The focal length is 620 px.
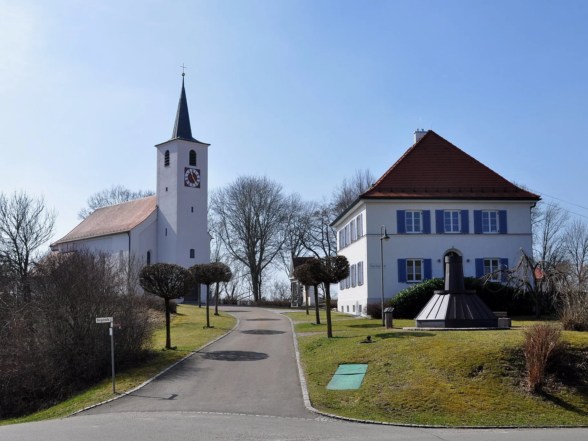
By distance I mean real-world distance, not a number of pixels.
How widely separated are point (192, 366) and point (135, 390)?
315 cm

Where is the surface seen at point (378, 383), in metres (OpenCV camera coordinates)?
(2.18, 4.20, 15.98)

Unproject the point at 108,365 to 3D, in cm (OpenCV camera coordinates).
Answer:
(-609, 476, 2056)

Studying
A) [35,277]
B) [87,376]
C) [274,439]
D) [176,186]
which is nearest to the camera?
[274,439]

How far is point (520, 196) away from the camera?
3488 centimetres

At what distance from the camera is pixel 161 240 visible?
56.0 metres

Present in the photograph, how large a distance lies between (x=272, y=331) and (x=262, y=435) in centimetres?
1701

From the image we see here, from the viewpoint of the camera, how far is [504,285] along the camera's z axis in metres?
32.7

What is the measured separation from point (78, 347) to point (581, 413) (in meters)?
15.2

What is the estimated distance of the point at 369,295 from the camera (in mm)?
33716

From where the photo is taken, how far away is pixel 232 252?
211 ft

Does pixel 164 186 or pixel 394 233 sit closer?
pixel 394 233

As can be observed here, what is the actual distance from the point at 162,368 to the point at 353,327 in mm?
9957

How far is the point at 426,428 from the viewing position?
12994 millimetres

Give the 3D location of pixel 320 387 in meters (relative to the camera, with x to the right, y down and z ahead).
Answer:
(0.70, 4.38, 16.30)

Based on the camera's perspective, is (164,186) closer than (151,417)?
No

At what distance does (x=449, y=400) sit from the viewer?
574 inches

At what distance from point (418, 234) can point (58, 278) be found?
19.3 m

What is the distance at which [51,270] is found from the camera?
23.4m

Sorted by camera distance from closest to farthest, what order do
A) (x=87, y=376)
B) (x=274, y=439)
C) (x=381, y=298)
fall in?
1. (x=274, y=439)
2. (x=87, y=376)
3. (x=381, y=298)

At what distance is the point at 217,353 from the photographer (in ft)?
72.9

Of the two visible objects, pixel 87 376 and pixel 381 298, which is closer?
pixel 87 376

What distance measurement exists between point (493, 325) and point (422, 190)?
45.3 feet
